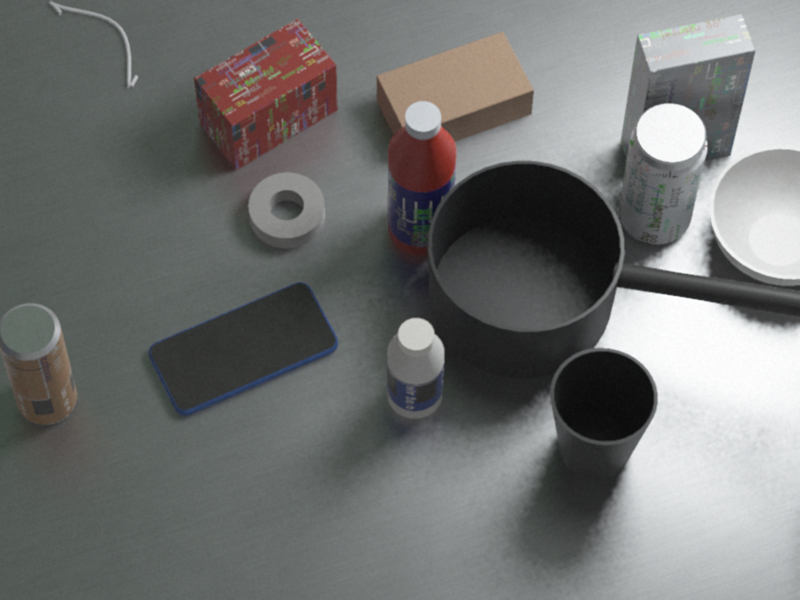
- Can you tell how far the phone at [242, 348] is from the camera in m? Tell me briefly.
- Its depth is about 2.21 meters.
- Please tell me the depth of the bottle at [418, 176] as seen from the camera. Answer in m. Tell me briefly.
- About 2.14 meters.
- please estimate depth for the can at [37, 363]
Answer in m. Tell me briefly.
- The camera is 2.07 meters from the can at [37, 363].
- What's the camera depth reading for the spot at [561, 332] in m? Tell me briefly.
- Estimated at 2.13 meters.
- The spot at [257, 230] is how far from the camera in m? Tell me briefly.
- Looks like 2.26 meters.
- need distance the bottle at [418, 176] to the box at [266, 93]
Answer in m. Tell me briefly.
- 0.19 meters
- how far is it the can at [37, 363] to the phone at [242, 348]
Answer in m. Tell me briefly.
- They're about 0.21 meters apart.
